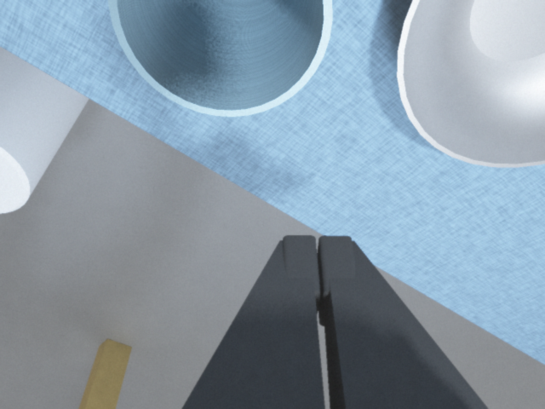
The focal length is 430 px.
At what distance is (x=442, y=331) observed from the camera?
2.254 m

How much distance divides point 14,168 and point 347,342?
32.8 centimetres

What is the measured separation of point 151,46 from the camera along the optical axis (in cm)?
17.4

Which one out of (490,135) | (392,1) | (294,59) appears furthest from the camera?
(490,135)

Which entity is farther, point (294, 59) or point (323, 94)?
point (323, 94)

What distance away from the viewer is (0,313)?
2222 millimetres

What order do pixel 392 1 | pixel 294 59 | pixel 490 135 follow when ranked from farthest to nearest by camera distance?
pixel 490 135 > pixel 392 1 > pixel 294 59

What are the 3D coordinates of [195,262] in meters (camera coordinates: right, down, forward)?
(-0.336, 0.251, 1.887)

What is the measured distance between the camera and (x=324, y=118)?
314 mm

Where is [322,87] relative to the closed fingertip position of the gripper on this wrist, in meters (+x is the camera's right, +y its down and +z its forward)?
(0.024, -0.092, 0.191)

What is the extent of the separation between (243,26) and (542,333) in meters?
0.514

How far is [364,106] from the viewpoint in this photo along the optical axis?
12.04 inches

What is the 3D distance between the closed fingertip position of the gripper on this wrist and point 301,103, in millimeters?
217

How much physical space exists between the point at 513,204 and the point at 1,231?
1.925 m

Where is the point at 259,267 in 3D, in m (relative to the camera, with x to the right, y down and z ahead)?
(-0.058, 0.275, 1.903)

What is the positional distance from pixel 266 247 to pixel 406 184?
1471mm

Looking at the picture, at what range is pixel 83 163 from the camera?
1507 millimetres

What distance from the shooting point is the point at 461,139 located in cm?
28.0

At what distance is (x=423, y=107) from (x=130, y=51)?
0.179 meters

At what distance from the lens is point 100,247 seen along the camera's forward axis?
6.007ft

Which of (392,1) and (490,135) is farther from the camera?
(490,135)

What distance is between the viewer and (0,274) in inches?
78.15

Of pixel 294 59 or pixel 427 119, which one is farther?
pixel 427 119

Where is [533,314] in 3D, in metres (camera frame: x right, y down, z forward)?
(0.296, 0.125, 0.491)

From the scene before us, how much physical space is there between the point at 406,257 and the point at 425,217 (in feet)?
0.187
